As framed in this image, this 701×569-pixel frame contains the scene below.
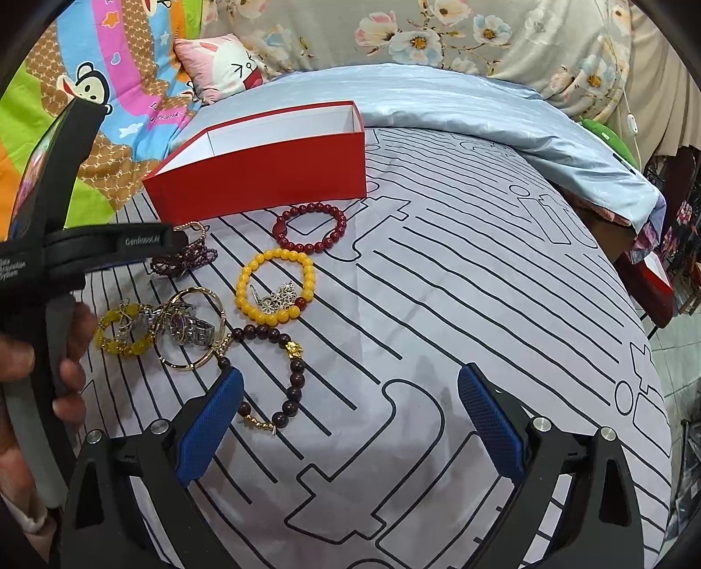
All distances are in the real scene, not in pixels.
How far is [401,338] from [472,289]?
2.41 inches

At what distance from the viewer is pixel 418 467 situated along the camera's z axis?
0.105 meters

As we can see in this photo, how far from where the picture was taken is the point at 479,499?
90 millimetres

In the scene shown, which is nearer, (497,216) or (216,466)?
(216,466)

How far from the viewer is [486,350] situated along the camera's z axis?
5.53 inches

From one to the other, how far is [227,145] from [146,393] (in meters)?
0.362

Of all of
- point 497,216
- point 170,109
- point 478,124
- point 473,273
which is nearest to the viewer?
point 473,273

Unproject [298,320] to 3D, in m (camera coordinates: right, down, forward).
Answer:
(-0.033, 0.016, 0.164)

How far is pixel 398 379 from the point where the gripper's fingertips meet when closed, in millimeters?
25

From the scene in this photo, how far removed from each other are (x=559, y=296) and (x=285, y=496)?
8.43 inches

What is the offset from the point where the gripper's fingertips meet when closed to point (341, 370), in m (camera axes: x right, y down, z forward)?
(-0.006, 0.004, 0.012)

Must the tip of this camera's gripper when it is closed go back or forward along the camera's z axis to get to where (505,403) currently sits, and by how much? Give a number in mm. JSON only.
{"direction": "back", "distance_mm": 52}

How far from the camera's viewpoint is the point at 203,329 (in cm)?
14.9

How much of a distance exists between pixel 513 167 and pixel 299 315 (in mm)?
341

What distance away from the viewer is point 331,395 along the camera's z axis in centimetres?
13.2

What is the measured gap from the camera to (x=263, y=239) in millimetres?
216

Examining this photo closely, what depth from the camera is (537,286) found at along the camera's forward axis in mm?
164

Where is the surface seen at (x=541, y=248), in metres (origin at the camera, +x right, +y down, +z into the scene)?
(0.162, -0.039, 0.189)

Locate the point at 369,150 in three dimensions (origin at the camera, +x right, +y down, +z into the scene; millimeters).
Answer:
(24, -191, 323)

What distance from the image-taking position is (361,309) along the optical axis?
165mm

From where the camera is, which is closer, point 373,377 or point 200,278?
point 373,377

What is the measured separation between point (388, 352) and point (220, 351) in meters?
0.099

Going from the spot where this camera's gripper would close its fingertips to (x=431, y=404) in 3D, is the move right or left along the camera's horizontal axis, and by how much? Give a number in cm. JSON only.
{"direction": "right", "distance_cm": 3.9}

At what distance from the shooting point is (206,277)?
193 millimetres

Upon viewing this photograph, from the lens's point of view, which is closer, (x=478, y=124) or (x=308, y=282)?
(x=308, y=282)

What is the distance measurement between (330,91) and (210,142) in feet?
1.233

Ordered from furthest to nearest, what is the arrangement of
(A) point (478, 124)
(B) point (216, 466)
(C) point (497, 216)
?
1. (A) point (478, 124)
2. (C) point (497, 216)
3. (B) point (216, 466)
